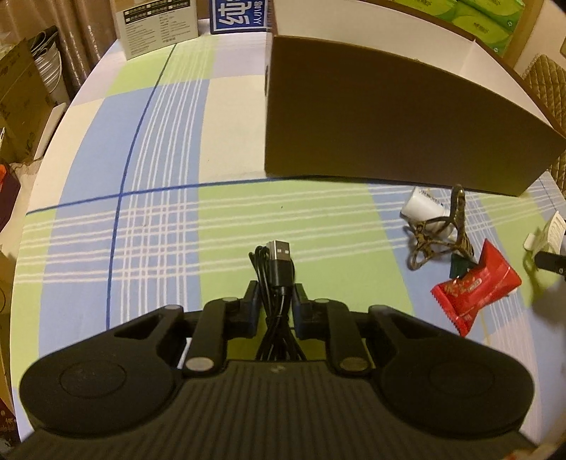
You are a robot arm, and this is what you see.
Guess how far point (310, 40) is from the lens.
Approximately 11.4 centimeters
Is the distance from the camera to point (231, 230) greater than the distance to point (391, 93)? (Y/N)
Y
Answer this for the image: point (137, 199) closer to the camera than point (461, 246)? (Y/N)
N
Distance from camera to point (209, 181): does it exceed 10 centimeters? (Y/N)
Y
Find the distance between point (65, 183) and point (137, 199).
Approximately 9.9 centimeters
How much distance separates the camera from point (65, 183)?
Approximately 20.0 centimeters
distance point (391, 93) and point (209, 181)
Approximately 15.4 centimeters
